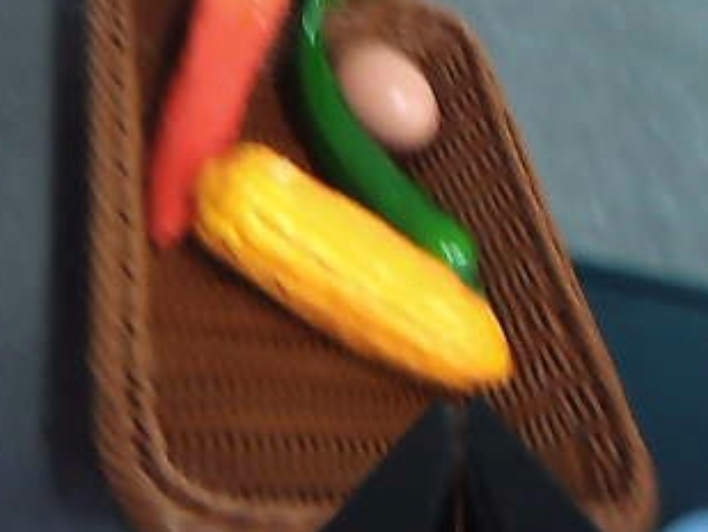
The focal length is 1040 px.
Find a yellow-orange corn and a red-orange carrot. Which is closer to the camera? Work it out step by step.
Yellow-orange corn: at (354, 267), depth ≈ 37.7 cm
Red-orange carrot: at (216, 74), depth ≈ 41.5 cm
Comparison: 37.7 < 41.5
Answer: yellow-orange corn
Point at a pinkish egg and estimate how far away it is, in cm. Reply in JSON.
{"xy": [390, 97], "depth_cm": 48.3}
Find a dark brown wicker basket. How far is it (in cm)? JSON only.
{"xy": [241, 418], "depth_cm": 36.0}
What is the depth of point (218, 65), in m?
0.42
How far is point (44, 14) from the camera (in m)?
0.46
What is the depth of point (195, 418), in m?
0.35
